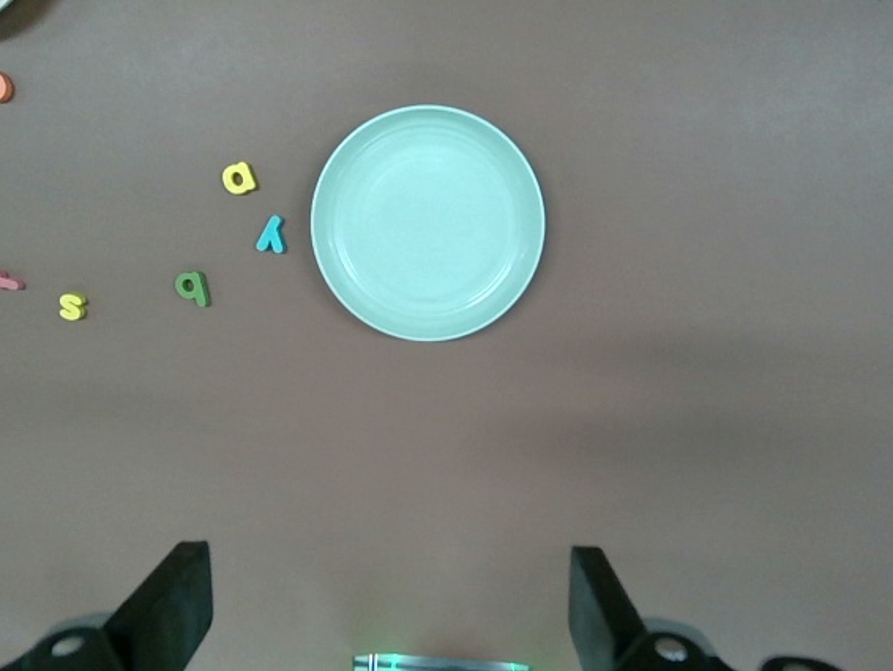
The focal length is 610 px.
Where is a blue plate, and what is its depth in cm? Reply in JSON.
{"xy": [426, 224], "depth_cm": 54.0}
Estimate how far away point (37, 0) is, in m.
0.498
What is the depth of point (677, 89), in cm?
50.9
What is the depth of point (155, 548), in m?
0.634
